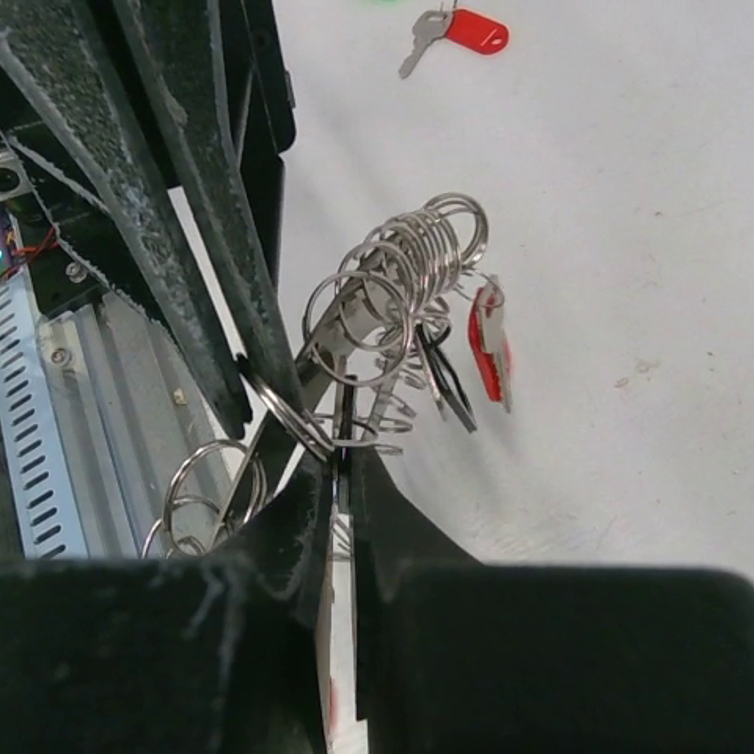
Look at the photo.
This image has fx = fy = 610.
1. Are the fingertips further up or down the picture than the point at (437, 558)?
Up
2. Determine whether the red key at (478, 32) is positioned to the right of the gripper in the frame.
Yes
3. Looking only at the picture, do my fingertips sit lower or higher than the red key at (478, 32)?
Lower
